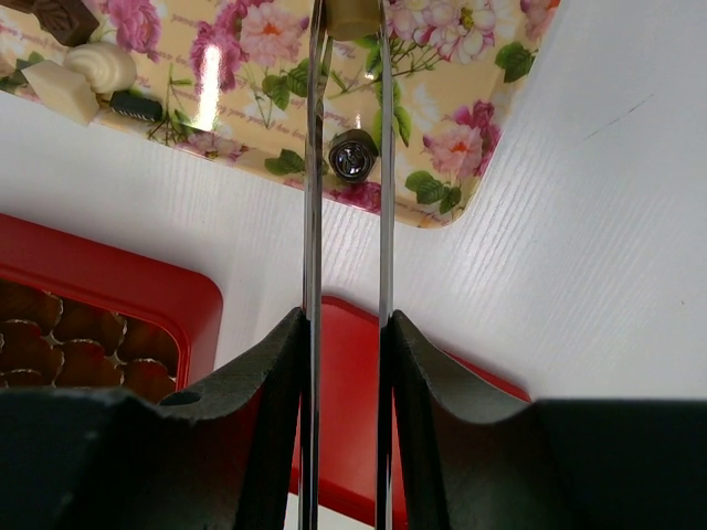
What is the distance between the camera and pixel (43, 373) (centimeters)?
29.6 cm
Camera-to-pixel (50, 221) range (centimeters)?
29.1 cm
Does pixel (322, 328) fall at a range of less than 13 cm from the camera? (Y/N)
N
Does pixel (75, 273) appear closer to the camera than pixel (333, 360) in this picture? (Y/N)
Y
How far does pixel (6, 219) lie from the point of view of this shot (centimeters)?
28.8 cm
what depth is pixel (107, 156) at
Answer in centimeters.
26.7 cm
